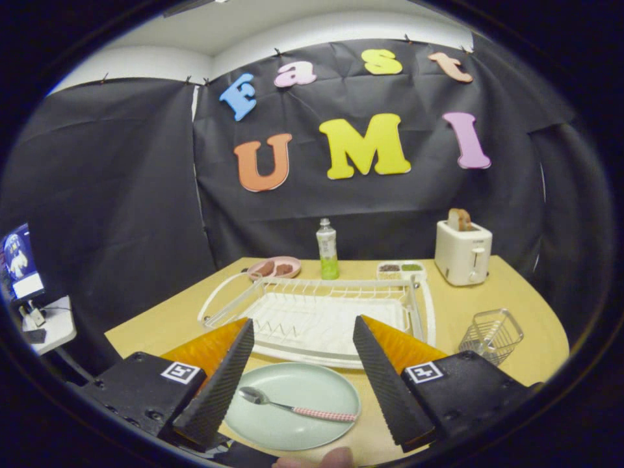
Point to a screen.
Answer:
(19,263)

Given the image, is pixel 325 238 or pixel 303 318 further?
pixel 325 238

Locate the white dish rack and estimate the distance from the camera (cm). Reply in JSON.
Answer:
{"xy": [320, 319], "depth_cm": 42.3}

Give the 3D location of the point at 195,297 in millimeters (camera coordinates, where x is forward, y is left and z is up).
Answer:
(577, 380, -236)

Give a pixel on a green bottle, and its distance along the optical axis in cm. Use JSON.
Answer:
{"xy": [327, 250], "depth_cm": 66.7}

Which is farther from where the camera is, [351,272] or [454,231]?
[351,272]

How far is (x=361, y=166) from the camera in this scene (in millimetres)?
820

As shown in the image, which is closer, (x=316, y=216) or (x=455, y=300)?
(x=455, y=300)

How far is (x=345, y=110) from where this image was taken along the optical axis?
0.768m

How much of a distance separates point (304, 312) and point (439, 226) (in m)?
0.526

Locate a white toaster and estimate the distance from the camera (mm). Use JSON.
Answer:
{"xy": [463, 250], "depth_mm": 443}

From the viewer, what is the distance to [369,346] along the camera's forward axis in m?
0.102

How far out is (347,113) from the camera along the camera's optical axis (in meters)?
0.769

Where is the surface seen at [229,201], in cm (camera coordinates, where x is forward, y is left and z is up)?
(104.8, 43.8, 20.4)

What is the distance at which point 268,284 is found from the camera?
25.14 inches

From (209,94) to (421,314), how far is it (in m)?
1.599

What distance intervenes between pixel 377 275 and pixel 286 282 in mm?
289

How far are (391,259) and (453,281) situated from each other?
0.388m

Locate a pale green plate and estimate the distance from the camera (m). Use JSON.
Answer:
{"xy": [301, 390], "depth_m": 0.214}

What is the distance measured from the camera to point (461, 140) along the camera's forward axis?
24.31 inches

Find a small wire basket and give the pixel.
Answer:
(492, 334)

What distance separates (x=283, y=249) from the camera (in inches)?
40.35

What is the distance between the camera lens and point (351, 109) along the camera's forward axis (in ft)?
2.482
